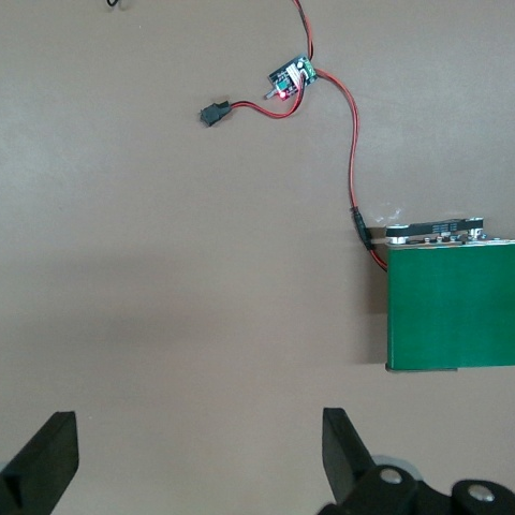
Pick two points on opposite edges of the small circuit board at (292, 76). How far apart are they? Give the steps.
True span: about 6.4 cm
Edge pixels: (266, 94), (312, 64)
Apparent span = sqrt((312 - 266)^2 + (94 - 64)^2) = 55 px
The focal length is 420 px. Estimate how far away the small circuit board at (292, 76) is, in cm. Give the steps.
Depth = focal length * true span / apparent span = 420 * 6.4 / 55 = 48.9 cm
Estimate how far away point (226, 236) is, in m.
0.555
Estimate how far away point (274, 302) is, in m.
0.568
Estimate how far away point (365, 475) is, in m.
0.109
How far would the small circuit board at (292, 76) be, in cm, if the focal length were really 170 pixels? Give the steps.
Depth = focal length * true span / apparent span = 170 * 6.4 / 55 = 19.8 cm
